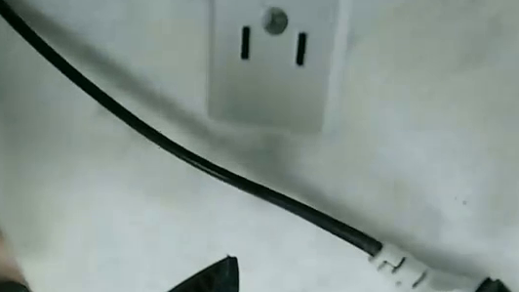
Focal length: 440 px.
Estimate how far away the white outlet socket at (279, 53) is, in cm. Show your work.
Physical size ≈ 3.6 cm
Edge pixels: (207, 52), (346, 55)
Size in the image = √((346 - 207)² + (55 - 52)²) = 139 px
Distance = focal length · physical size / size in the image = 440 · 3.6 / 139 = 11.4 cm
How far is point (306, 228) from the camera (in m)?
0.139
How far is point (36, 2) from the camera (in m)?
0.117
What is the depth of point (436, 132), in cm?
12.1
